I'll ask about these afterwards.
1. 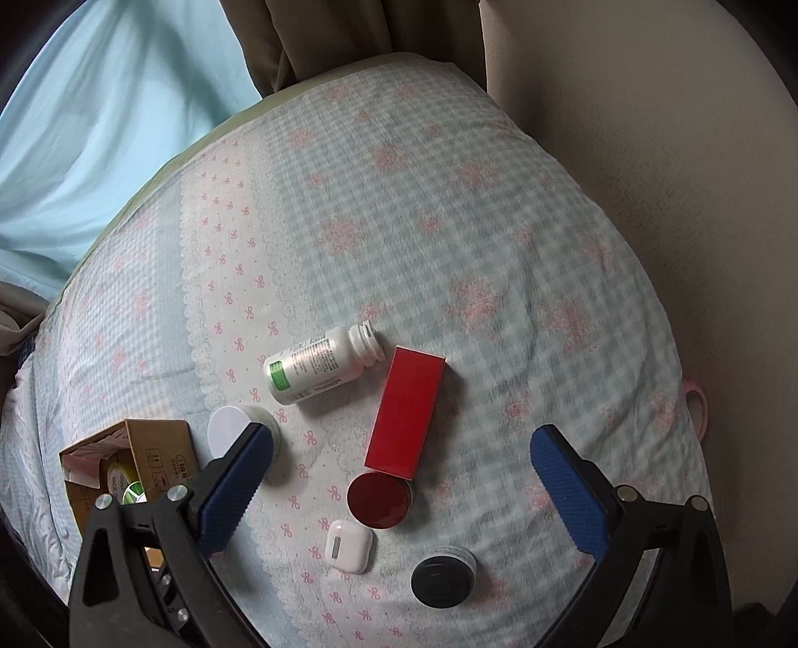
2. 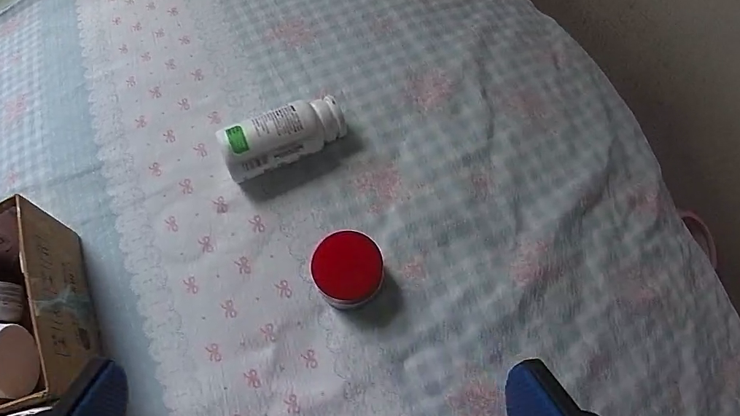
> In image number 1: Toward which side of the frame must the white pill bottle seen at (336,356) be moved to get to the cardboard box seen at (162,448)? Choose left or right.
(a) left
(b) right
a
